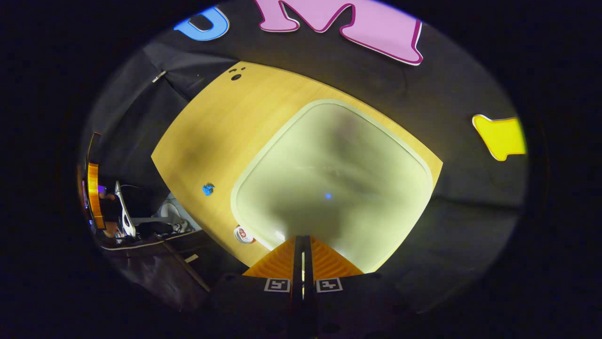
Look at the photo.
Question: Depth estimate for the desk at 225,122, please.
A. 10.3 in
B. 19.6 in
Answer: B.

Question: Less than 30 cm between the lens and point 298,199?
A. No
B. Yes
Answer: B.

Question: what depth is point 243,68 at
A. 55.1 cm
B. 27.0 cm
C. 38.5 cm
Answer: A.

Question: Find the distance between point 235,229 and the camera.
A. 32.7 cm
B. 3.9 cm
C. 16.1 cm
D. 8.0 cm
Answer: A.

